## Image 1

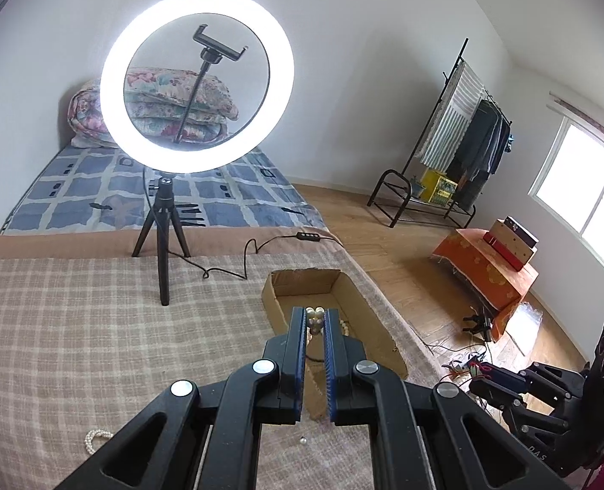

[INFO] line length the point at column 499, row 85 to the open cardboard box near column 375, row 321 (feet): 11
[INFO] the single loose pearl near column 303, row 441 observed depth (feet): 1
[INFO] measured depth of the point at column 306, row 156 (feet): 6
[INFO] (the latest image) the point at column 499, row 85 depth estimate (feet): 7
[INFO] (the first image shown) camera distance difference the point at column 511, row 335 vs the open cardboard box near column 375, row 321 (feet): 3
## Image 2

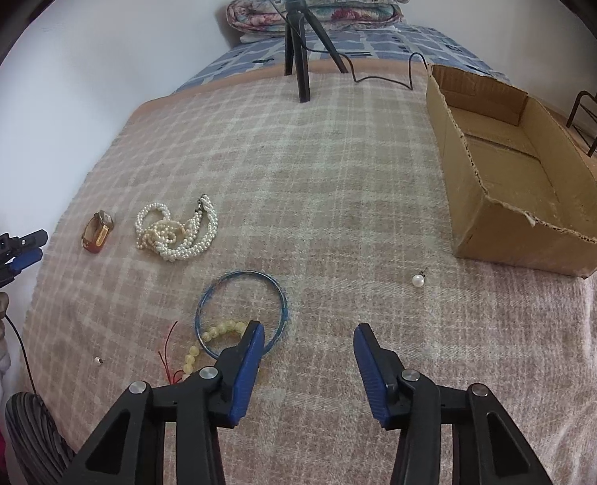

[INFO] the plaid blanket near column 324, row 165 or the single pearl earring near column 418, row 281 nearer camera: single pearl earring
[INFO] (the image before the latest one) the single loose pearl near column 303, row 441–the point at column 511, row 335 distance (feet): 6
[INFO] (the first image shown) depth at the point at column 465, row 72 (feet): 5
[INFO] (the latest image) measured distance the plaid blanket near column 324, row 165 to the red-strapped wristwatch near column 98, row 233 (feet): 1
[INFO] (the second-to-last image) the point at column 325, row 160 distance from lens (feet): 6
